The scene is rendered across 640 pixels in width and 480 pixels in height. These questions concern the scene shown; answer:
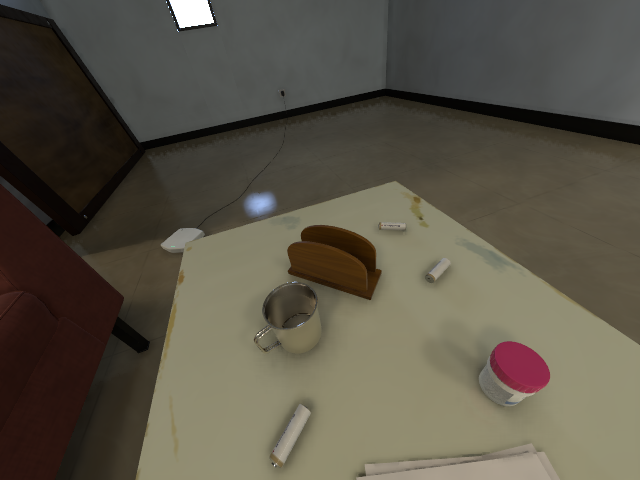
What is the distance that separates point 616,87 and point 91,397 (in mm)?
2904

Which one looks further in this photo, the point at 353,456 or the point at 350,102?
the point at 350,102

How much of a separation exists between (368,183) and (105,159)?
7.563ft

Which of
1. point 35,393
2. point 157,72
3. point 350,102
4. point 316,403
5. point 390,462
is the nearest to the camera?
point 390,462

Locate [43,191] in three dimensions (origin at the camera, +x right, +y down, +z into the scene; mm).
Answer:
(-1595, -280, 1341)

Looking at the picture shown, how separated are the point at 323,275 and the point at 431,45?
10.744 feet

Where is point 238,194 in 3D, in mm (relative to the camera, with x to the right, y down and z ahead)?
(-562, -314, 1603)

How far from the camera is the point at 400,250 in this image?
40.1 centimetres

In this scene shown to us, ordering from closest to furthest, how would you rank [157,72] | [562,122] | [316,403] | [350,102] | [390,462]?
[390,462]
[316,403]
[562,122]
[157,72]
[350,102]

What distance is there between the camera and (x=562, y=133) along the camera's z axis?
164.1 cm

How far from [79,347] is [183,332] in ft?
1.389

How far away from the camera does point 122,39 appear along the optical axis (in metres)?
2.388

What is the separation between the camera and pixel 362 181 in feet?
4.919

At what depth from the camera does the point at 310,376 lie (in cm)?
26.6

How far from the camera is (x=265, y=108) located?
10.303ft

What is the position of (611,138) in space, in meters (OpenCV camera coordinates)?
(1.844, -0.642, 1.470)

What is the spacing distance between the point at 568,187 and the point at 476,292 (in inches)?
53.33

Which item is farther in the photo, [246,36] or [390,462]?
[246,36]

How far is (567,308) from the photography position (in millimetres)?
285

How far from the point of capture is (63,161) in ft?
5.218

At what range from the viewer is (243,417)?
245 millimetres

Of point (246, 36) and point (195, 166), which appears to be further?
point (246, 36)

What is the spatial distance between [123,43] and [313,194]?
2.816 meters
